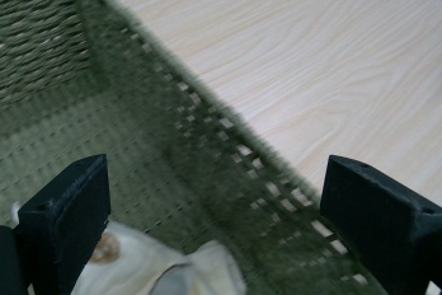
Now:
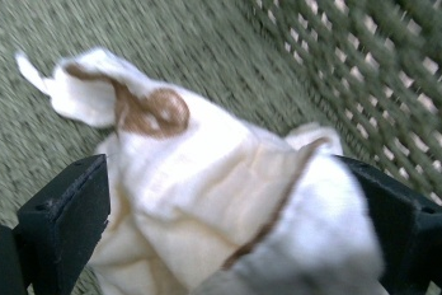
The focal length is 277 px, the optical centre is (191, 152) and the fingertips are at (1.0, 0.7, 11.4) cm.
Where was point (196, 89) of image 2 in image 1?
[134, 221]
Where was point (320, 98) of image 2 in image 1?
[219, 221]
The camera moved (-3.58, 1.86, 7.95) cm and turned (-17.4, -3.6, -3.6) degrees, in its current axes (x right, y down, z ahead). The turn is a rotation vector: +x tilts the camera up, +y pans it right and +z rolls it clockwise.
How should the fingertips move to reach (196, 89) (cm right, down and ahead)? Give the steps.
Same point in image 1: (134, 221)
Lens distortion: small
Corrected for the turn = (134, 221) rotated by (17.4, 3.6, 3.6) degrees = (152, 132)
Parallax in x = 152 - 196 = -44 px
Pixels from centre = 152 - 191 = -39 px
Depth = (focal length · move right - pixels from centre · move ahead) / parallax = (277 · (-3.58) - (-39) · 7.95) / (-44) = (-991.66 - (-310.05)) / (-44) = -681.61 / (-44) = 15.5 cm
Right of the camera = (x - centre x) · depth / focal length = (196 - 191) · 15.5 / 277 = 0.3 cm
Down from the camera = (y - centre y) · depth / focal length = (89 - 152) · 15.5 / 277 = -3.5 cm
Offset = (right, down, depth) - fingertips = (0.3, -3.5, 15.5) - (1.0, 0.7, 11.4) = (-0.7, -4.2, 4.1) cm
Between the fingers? no
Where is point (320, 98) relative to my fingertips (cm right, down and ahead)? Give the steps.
Same point in image 1: (219, 221)
Lens distortion: small
Corrected for the turn = (219, 221) rotated by (17.4, 3.6, 3.6) degrees = (234, 138)
Parallax in x = 234 - 320 = -86 px
Pixels from centre = 234 - 191 = 43 px
Depth = (focal length · move right - pixels from centre · move ahead) / parallax = (277 · (-3.58) - 43 · 7.95) / (-86) = (-991.66 - 341.85) / (-86) = -1333.51 / (-86) = 15.5 cm
Right of the camera = (x - centre x) · depth / focal length = (320 - 191) · 15.5 / 277 = 7.2 cm
Down from the camera = (y - centre y) · depth / focal length = (98 - 152) · 15.5 / 277 = -3.0 cm
Offset = (right, down, depth) - fingertips = (7.2, -3.0, 15.5) - (1.0, 0.7, 11.4) = (6.2, -3.7, 4.1) cm
Between the fingers? no
